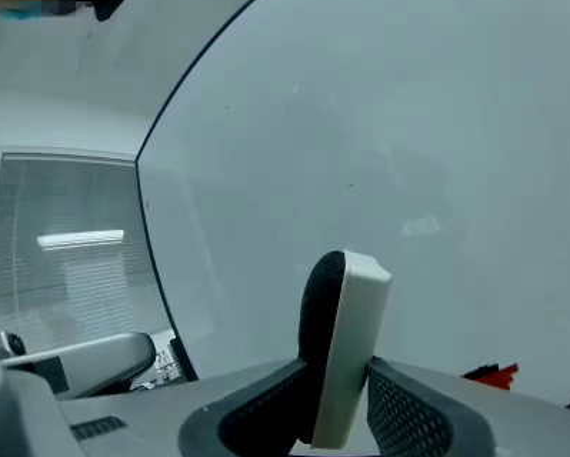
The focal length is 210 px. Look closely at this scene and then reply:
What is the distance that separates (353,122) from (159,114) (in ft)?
1.84

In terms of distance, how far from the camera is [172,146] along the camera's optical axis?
470 mm

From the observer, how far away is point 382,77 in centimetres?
19.6

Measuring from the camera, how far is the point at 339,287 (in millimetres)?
93

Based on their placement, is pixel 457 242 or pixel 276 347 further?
pixel 276 347

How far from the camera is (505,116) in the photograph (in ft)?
0.40

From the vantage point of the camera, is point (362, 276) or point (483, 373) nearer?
point (362, 276)

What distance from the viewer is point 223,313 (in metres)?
0.33

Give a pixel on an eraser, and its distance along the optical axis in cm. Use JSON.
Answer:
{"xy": [345, 340], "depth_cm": 9.1}

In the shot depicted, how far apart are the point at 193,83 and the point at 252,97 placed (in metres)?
0.24

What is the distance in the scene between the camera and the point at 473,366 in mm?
120

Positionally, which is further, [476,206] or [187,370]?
[187,370]

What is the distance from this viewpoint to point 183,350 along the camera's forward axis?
0.44 m

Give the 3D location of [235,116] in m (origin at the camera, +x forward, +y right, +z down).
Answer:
(0.340, -0.084, -0.178)

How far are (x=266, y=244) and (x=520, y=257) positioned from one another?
0.27m

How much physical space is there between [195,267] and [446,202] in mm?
394

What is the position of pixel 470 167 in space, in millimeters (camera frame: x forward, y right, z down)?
(141, 153, -59)

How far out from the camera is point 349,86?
22.0cm
